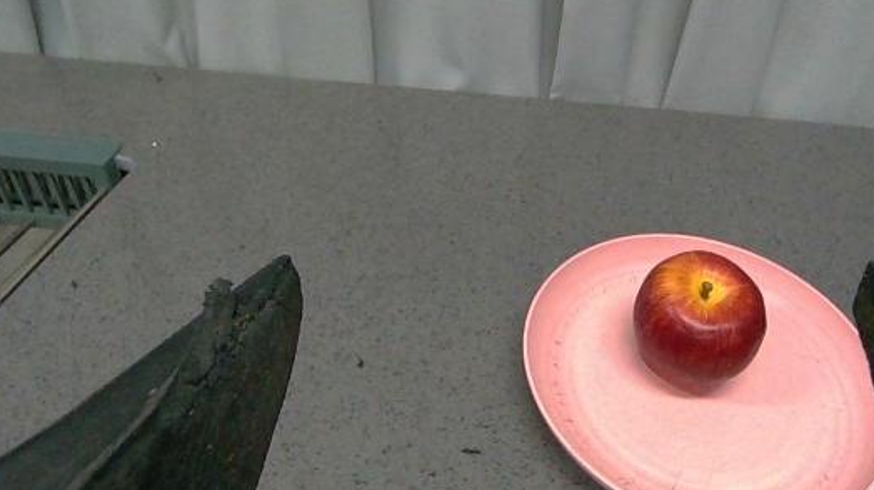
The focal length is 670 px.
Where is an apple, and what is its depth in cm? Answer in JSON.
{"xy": [699, 307], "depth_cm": 39.5}
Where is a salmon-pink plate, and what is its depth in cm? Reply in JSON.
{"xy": [773, 457], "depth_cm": 38.6}
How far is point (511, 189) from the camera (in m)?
0.605
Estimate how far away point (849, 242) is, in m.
0.572
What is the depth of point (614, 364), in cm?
43.4
